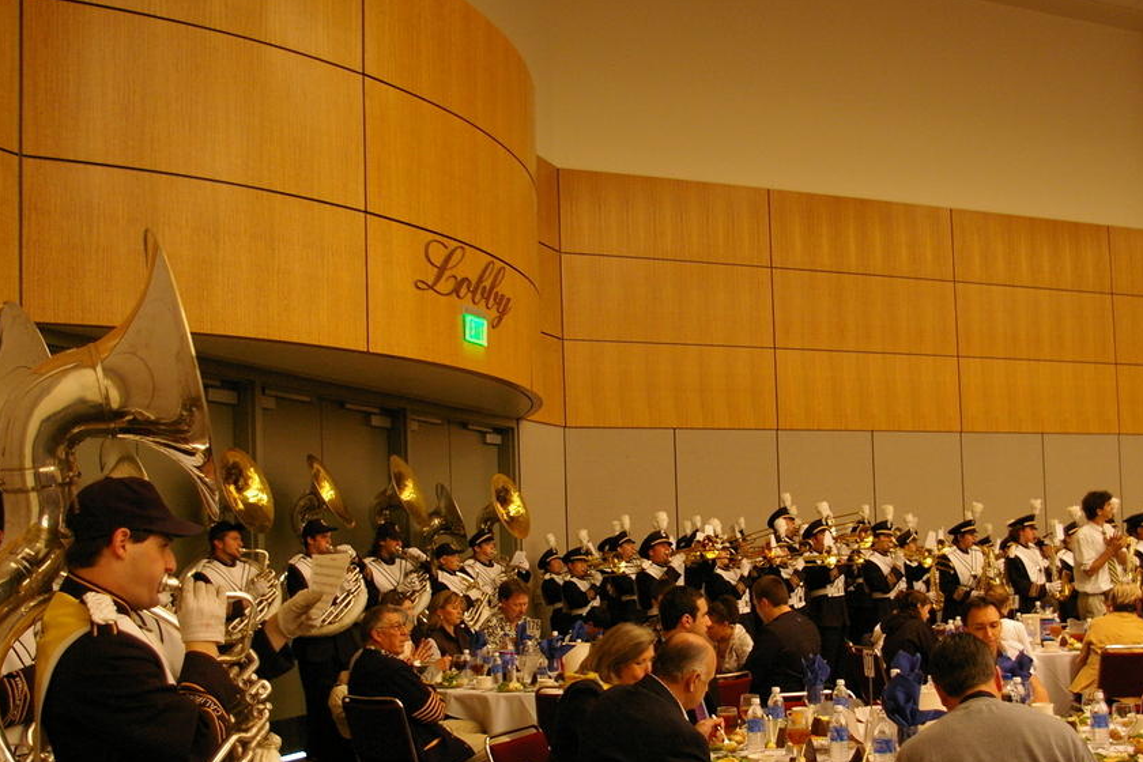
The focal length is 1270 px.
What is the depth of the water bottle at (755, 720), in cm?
498.0
